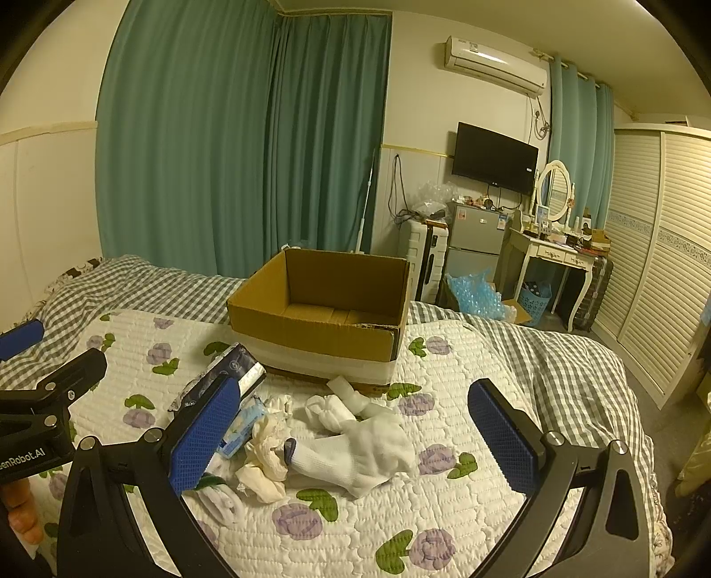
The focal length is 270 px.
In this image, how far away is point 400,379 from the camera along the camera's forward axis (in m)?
0.371

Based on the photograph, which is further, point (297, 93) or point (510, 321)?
point (297, 93)

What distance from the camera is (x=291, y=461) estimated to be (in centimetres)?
20.6

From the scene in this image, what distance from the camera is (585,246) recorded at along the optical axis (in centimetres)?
159.7

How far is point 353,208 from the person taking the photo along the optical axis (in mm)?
2083

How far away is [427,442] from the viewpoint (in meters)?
0.284

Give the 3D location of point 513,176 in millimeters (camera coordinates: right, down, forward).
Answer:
(1233, -962, 1728)

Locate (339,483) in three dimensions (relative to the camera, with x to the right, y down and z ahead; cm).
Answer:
(-1.5, 17.5, 22.0)

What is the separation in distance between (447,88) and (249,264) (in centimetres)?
205.3

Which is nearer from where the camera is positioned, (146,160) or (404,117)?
(146,160)

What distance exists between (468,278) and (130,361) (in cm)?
159.2

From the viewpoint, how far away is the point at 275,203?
205.1cm

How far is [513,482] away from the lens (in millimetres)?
62

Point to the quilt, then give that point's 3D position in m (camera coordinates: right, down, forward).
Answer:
(445, 511), at (0.089, 0.210, 0.201)

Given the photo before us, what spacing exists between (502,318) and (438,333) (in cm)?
120.9

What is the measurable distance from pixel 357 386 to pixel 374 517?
0.551 ft

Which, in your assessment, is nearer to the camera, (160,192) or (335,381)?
(335,381)

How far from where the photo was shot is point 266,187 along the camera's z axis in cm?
195.7
